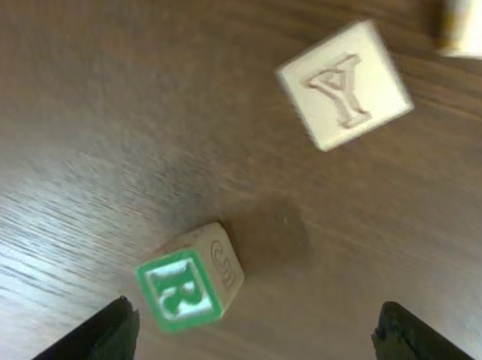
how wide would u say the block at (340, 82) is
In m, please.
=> Roughly 0.031 m.
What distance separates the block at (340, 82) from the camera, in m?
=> It's roughly 0.123 m from the lens.
